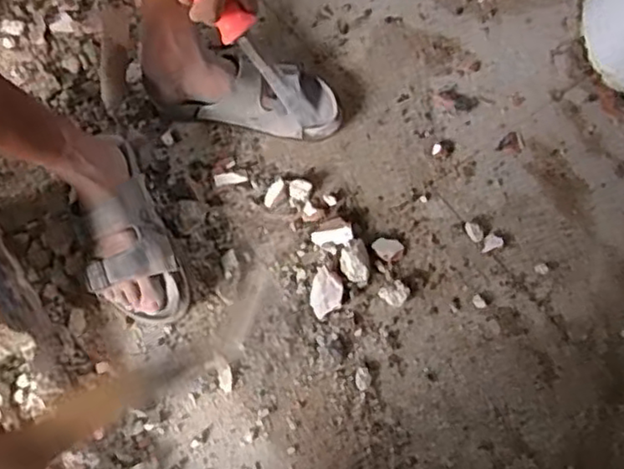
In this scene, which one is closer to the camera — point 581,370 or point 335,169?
point 581,370

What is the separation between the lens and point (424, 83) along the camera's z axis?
0.919 m

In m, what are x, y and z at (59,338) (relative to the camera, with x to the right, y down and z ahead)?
(-0.302, 0.125, 0.782)

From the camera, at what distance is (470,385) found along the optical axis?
2.459 feet

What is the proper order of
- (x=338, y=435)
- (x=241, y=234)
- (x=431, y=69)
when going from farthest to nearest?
(x=431, y=69) → (x=241, y=234) → (x=338, y=435)

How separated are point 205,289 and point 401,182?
28.9cm

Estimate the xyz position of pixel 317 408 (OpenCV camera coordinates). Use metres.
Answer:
(0.006, 0.199, 0.747)

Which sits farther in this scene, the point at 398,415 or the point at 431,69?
the point at 431,69

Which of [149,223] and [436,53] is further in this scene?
[436,53]

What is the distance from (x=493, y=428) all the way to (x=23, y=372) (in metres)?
0.529

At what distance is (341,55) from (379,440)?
21.00 inches

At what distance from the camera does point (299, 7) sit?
98.4 centimetres

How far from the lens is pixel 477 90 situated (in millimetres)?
905

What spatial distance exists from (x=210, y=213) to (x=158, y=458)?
1.001 feet

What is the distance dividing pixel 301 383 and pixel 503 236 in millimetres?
309

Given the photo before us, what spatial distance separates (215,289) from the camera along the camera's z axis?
2.643 feet

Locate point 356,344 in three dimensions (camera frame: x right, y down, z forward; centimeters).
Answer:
(5.3, 13.0, 77.3)

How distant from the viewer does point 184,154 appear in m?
0.894

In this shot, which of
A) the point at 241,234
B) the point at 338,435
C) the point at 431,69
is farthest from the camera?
the point at 431,69

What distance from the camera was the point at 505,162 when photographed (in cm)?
85.9

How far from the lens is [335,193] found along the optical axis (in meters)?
0.851

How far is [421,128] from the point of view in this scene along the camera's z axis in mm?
891

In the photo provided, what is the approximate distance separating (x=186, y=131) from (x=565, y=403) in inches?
23.29
